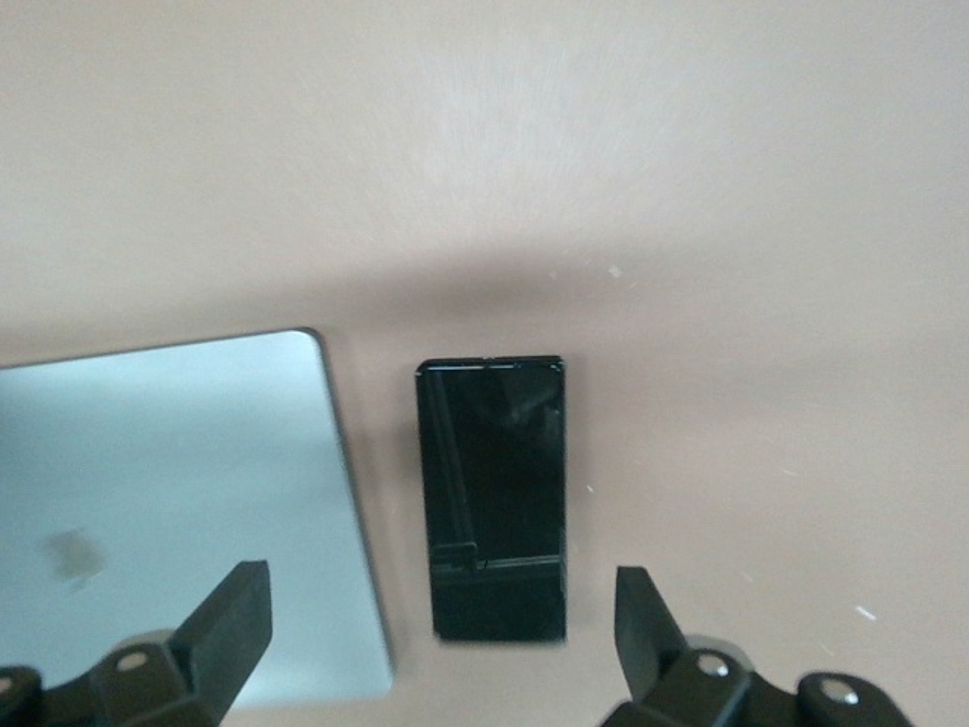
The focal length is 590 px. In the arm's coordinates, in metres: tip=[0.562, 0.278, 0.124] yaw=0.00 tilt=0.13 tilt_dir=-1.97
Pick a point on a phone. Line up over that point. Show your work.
Phone: at (489, 412)
Going straight down, the gripper lands at: (475, 431)
Gap right in the image ≈ 0.007 m
Gap up in the image ≈ 0.010 m
Image right, in the arm's axes = (cos(yaw), sin(yaw)) = (cos(0.00), sin(0.00)) = (1.000, 0.000)
Image up, in the arm's axes = (-sin(yaw), cos(yaw)) = (0.000, 1.000)
Move = gap right × image right + gap up × image up = 0.007 × (1.000, 0.000) + 0.010 × (0.000, 1.000) = (0.007, 0.010) m
Target = tip + move = (0.562, 0.278) + (0.007, 0.010) = (0.569, 0.288) m
Distance to move = √(0.007² + 0.010²) = 0.012 m
Lined up before the move (within 0.02 m)? 0.012 < 0.02, so yes
